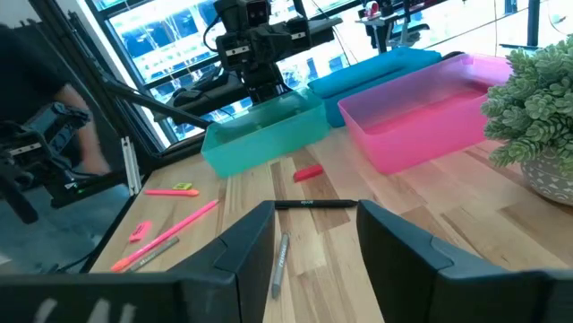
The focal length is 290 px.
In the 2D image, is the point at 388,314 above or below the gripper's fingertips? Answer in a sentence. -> In the 2D image, the point at 388,314 is below the gripper's fingertips.
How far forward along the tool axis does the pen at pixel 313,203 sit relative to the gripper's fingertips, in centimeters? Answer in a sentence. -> Only counting the approach direction, the pen at pixel 313,203 is forward of the fingertip plane by 25.8 cm.
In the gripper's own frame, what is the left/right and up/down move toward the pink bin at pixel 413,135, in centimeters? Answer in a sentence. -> To center the pink bin at pixel 413,135 on the tool axis, the gripper moves 14.6 cm right and 4.5 cm down.
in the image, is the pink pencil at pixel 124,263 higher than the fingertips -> No.
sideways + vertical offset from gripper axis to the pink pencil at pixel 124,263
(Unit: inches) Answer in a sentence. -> The in-plane displacement from the gripper axis to the pink pencil at pixel 124,263 amounts to 10.4 in left and 9.4 in down.
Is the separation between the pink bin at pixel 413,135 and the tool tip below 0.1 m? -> no
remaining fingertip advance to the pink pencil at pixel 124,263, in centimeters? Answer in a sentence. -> Only counting the approach direction, the pink pencil at pixel 124,263 is forward of the fingertip plane by 25.5 cm.
